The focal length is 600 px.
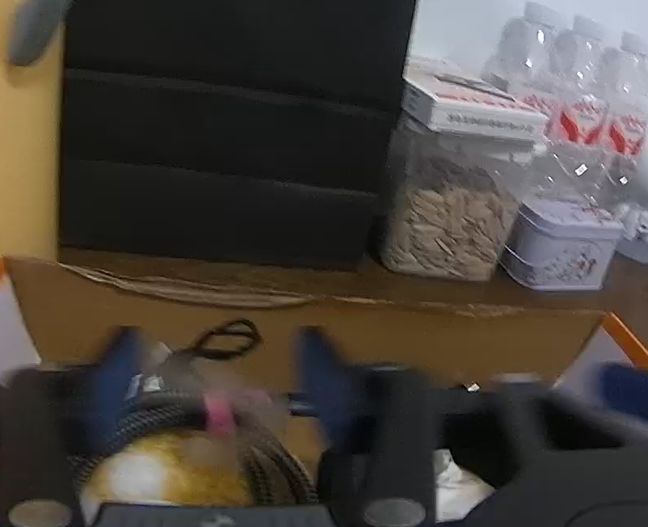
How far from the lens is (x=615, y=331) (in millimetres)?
315

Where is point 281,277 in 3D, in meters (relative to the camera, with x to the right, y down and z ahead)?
(-0.031, 0.010, 0.441)

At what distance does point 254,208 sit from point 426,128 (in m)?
0.134

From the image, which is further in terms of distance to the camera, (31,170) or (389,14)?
(389,14)

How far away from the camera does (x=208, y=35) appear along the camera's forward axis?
37.1cm

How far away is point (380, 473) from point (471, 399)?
3.4 cm

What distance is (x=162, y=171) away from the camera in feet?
1.321

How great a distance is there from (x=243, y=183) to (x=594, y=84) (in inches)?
14.55

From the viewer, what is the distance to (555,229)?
47.8 centimetres

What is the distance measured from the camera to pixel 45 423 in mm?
78

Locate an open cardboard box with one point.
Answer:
[301,316]

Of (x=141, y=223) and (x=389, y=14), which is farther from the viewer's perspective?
(x=141, y=223)

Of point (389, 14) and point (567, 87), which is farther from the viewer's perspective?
point (567, 87)

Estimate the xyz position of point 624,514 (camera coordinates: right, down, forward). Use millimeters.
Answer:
(37, 30, 62)

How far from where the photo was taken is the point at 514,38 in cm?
52.0

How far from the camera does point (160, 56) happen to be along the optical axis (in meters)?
0.371

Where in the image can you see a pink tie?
(220, 415)

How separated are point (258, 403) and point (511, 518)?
6.02 inches

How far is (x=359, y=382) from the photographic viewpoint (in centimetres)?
10.9

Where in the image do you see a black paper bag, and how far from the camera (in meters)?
(240,31), 0.374 meters
